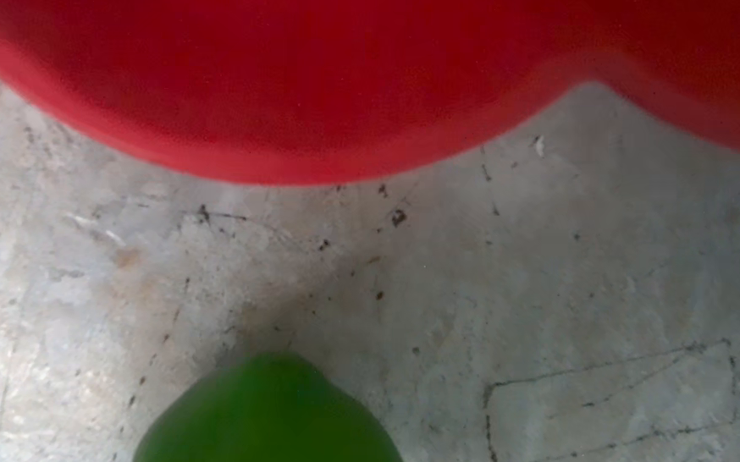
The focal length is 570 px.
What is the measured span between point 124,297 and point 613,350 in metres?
0.10

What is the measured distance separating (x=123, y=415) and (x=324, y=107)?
0.270ft

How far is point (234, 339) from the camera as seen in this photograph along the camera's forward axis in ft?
0.37

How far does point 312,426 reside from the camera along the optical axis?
81 mm

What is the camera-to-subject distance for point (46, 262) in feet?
0.33

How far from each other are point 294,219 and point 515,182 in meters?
0.04

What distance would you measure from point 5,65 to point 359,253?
76 millimetres

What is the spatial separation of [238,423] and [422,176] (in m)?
0.06

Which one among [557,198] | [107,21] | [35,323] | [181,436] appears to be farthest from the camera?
[557,198]

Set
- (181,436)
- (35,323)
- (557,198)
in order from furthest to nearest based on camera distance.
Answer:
1. (557,198)
2. (35,323)
3. (181,436)

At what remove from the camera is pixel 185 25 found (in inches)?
2.43

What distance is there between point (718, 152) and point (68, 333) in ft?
0.44

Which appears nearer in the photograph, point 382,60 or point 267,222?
point 382,60

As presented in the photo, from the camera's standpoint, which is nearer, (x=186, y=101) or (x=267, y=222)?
(x=186, y=101)

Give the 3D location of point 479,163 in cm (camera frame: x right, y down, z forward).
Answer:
(2.0, -1.3, 11.8)

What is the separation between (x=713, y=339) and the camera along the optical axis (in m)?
0.14

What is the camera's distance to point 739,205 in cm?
13.3

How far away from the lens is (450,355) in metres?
0.12

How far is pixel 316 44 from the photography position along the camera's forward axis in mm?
66

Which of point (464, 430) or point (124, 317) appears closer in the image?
point (124, 317)

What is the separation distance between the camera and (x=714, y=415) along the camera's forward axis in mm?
140

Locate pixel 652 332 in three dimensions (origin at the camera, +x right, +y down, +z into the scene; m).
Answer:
(0.057, 0.020, 0.133)

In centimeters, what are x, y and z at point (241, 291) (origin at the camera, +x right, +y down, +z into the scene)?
(-2.6, 1.1, 11.2)
